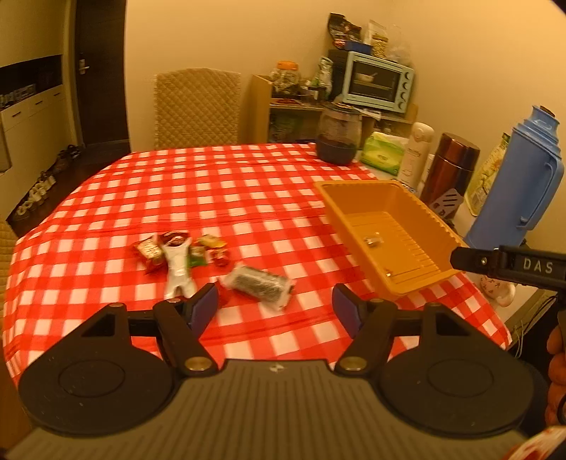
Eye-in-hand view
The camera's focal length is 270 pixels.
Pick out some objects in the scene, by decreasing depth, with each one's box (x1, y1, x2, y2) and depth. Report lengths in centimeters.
toaster oven: [341, 52, 414, 113]; 123.9 cm
glass jar: [270, 61, 300, 96]; 122.1 cm
beige quilted chair: [154, 68, 241, 149]; 116.3 cm
green tissue pack: [360, 131, 408, 176]; 73.2 cm
glass jar: [316, 103, 362, 165]; 68.6 cm
white bottle: [397, 122, 434, 189]; 62.6 cm
brown metal thermos: [420, 133, 480, 220]; 51.5 cm
orange plastic tray: [316, 180, 466, 300]; 45.9 cm
red candy: [210, 248, 231, 267]; 37.5 cm
white plastic wrapper: [223, 262, 294, 311]; 33.3 cm

